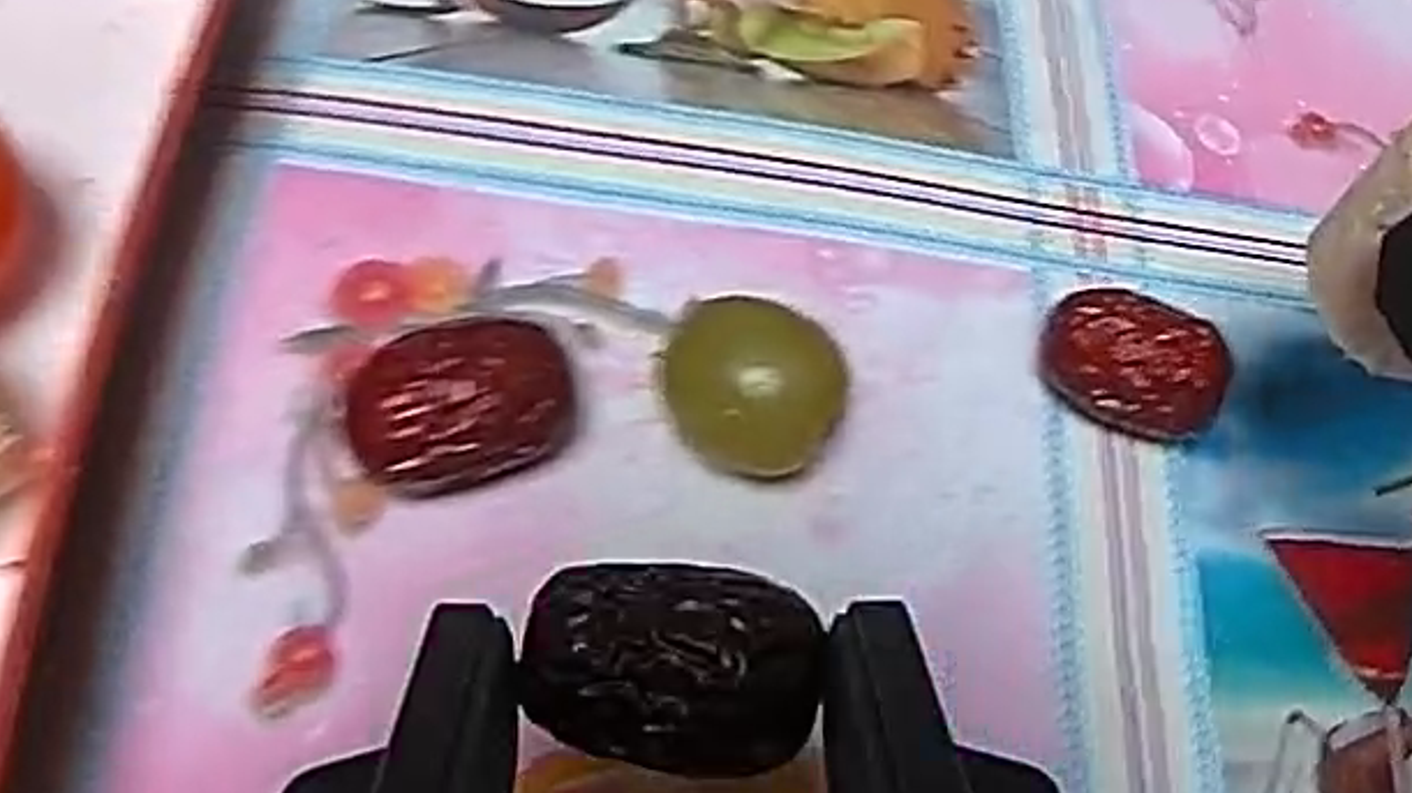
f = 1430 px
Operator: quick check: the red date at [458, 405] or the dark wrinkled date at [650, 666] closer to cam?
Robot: The dark wrinkled date
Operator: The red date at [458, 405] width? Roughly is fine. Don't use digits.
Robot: Two centimetres
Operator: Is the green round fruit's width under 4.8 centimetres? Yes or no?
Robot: Yes
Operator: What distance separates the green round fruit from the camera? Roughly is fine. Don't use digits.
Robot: Nineteen centimetres
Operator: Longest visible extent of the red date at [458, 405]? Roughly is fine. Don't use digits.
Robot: Three centimetres
